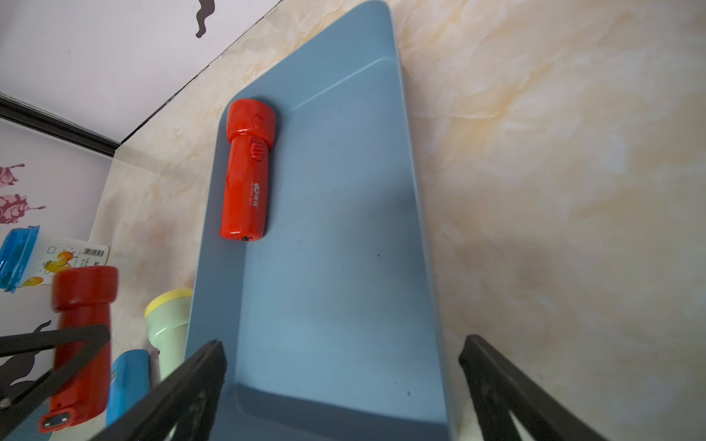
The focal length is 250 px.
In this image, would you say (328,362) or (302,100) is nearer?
(328,362)

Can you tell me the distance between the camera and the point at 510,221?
0.129 metres

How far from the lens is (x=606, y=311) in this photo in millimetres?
103

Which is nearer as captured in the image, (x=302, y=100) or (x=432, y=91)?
(x=432, y=91)

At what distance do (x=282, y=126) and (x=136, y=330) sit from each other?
318 mm

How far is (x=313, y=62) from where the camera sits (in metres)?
0.209

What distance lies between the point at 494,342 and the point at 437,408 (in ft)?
0.142

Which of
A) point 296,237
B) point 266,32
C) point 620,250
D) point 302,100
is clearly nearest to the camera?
point 620,250

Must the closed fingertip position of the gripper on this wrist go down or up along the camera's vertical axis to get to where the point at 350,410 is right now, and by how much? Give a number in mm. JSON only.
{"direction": "down", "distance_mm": 60}

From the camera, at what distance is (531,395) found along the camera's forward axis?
2.55 inches

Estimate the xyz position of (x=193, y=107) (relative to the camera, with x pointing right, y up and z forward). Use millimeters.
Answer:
(-253, 165, 414)

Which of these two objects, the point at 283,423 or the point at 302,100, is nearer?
the point at 283,423

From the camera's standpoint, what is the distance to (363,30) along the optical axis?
186 millimetres

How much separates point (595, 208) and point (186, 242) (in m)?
0.375

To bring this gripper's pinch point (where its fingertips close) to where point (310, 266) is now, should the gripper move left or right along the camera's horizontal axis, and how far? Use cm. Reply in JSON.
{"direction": "left", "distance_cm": 2.8}

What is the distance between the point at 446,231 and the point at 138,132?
2.278ft

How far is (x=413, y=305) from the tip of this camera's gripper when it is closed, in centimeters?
6.3

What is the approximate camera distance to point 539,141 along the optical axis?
0.131 m

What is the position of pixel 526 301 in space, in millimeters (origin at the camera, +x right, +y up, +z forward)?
(86, -39, 118)

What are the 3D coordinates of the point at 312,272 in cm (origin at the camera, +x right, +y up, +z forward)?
(-2.5, -4.2, 18.9)

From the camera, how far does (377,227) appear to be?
169mm

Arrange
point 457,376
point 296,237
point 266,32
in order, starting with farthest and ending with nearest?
1. point 266,32
2. point 296,237
3. point 457,376

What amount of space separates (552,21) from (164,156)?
0.522 m

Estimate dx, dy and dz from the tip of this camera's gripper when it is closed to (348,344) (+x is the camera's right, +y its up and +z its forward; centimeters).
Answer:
(0.1, -2.9, 6.5)

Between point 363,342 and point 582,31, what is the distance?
20.4cm

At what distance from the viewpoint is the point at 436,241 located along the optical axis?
5.77 inches

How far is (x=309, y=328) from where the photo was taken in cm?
17.9
